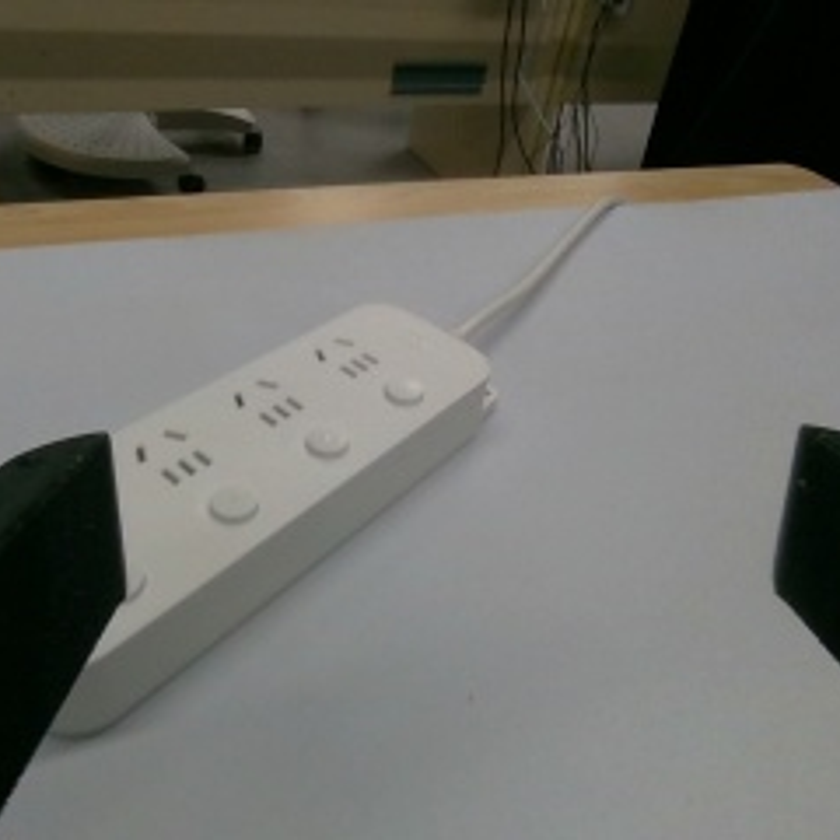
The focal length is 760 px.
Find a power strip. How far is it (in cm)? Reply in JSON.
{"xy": [281, 467], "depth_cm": 24.6}
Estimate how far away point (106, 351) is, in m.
0.33
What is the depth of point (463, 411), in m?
0.30
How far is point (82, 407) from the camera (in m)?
0.30
